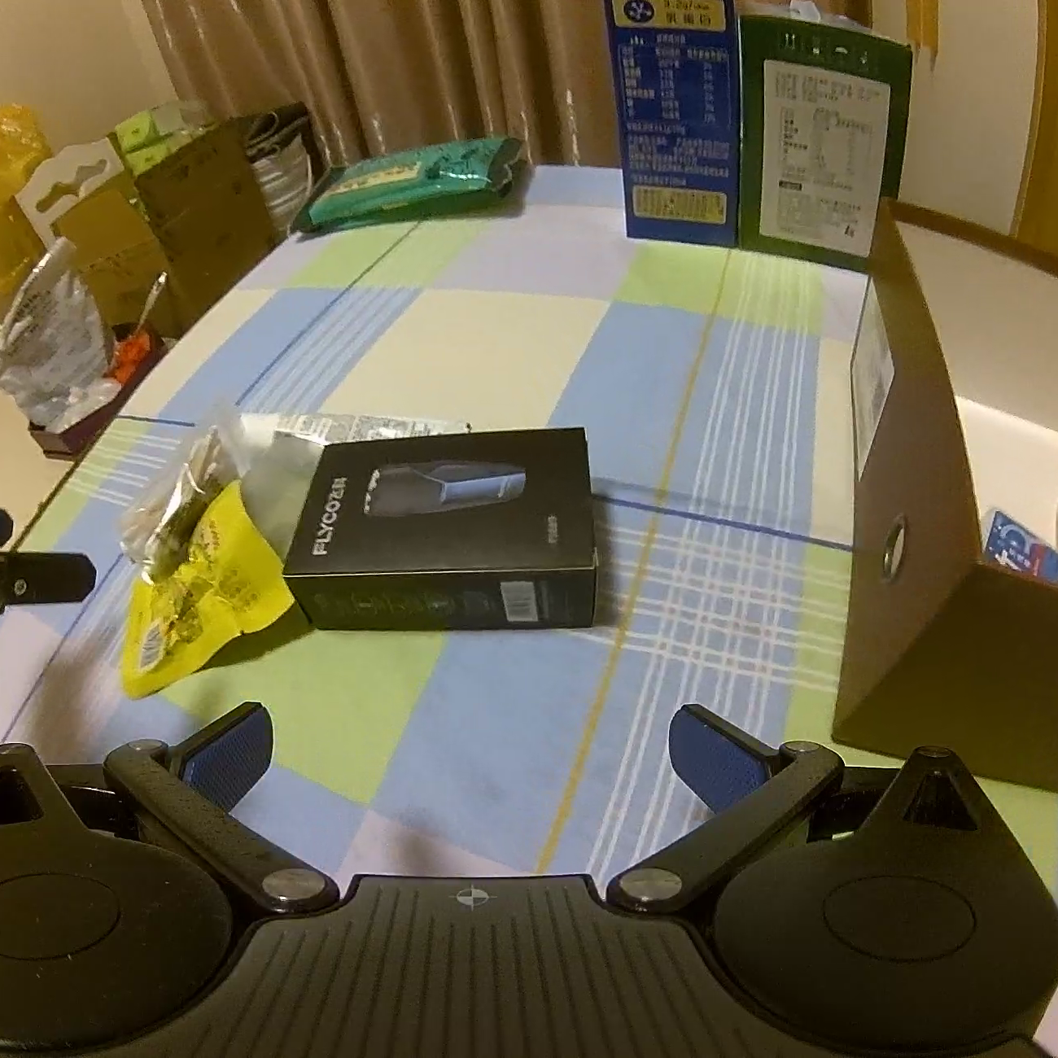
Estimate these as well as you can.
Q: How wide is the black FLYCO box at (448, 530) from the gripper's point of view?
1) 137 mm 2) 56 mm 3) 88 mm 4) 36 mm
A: 3)
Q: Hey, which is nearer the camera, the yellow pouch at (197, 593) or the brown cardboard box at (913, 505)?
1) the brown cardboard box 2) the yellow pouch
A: 1)
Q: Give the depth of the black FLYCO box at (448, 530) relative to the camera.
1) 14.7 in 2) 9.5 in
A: 2)
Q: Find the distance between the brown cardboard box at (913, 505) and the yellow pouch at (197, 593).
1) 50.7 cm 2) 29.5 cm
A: 2)
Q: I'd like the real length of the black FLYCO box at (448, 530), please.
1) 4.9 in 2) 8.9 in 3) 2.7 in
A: 1)
